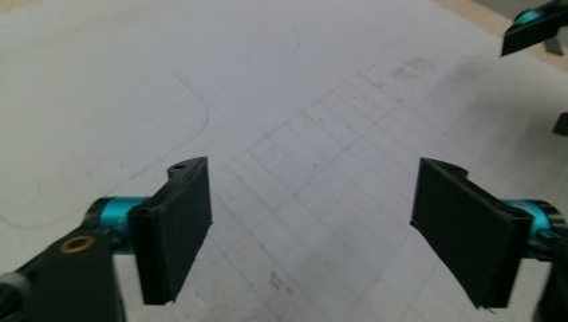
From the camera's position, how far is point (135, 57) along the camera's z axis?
25.3 centimetres

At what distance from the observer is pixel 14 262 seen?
0.511 ft

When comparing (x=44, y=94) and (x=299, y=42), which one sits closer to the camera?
(x=44, y=94)

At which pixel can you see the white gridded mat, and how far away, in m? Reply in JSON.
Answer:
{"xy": [322, 134], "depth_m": 0.230}

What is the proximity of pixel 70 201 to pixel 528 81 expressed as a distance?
425 mm

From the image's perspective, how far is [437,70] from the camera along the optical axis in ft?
0.97

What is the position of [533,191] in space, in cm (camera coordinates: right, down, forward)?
(19.6, 2.4, 22.7)

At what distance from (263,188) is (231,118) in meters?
0.07

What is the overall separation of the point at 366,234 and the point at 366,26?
0.796 ft

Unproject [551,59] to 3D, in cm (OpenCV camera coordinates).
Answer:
(31.0, -11.7, 33.5)

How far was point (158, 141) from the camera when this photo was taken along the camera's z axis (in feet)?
0.69

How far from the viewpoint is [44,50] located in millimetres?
245

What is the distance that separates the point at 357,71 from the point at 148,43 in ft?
0.64

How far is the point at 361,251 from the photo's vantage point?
183 millimetres

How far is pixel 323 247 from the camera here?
0.18 metres

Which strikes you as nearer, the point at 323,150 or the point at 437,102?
the point at 323,150

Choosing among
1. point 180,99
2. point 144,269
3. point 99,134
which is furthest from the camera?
point 180,99

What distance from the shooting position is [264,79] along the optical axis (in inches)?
10.10
